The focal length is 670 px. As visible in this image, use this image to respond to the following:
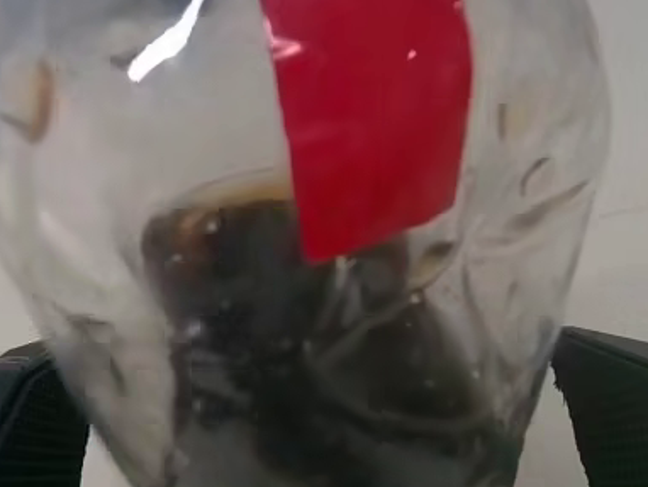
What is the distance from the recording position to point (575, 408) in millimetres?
92

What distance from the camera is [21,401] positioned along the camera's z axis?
69 millimetres

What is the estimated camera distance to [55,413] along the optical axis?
75 mm

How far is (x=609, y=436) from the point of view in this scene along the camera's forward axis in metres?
0.084

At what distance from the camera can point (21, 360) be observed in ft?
0.246

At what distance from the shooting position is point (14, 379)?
7.1cm

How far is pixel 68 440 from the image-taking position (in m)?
0.077

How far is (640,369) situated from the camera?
0.262 ft
